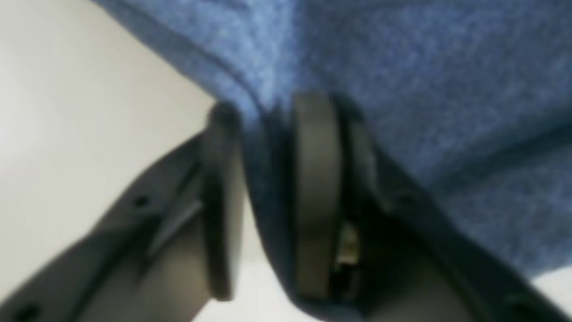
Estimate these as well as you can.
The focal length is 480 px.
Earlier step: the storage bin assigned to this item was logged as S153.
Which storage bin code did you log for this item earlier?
S153
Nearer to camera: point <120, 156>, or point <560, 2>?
point <560, 2>
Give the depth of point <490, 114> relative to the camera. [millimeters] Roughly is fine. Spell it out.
one hundred forty-one millimetres
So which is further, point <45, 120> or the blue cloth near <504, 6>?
point <45, 120>
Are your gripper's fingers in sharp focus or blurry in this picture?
Blurry
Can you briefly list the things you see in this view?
Gripper fingers, blue fabric, pale surface
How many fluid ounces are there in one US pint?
There are 16 US fluid ounces in one US pint.
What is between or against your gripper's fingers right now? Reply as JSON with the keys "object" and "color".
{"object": "fabric", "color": "blue"}
